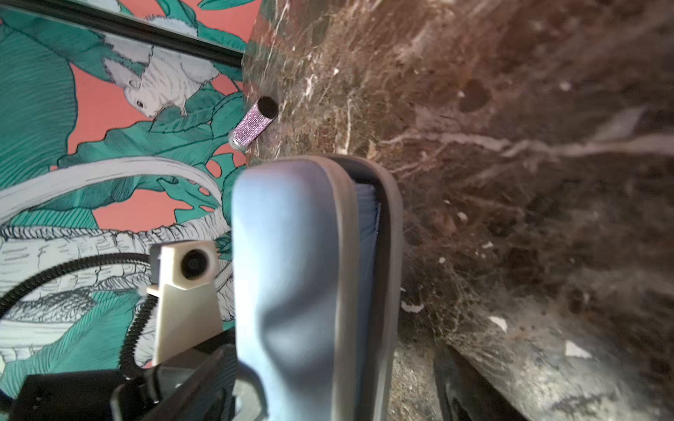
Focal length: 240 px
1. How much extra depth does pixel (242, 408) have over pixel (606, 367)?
0.026 m
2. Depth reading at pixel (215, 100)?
0.640 m
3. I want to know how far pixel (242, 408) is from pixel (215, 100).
0.704 m
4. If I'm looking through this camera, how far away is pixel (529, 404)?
0.113 m
